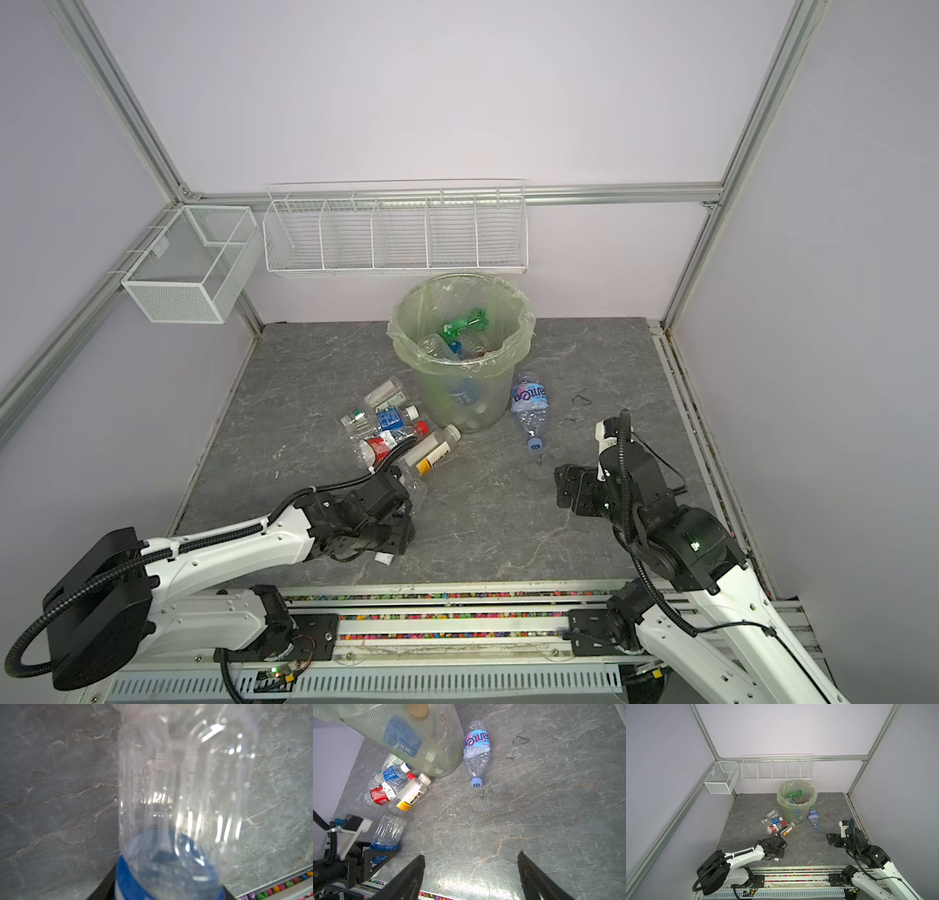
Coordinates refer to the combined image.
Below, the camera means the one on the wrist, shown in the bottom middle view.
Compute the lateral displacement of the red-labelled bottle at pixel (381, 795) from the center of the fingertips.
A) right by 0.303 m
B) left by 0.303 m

B) left by 0.303 m

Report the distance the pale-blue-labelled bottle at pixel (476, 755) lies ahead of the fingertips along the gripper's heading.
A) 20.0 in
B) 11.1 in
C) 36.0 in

B) 11.1 in

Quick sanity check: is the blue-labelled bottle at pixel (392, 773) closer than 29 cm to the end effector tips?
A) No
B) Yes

A) No

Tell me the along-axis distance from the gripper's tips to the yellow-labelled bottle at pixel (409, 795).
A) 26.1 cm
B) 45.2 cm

A) 26.1 cm

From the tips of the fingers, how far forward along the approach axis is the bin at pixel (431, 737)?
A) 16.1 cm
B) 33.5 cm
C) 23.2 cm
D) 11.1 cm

C) 23.2 cm

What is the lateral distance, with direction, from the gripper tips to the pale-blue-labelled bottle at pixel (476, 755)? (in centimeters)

right by 2.0 cm

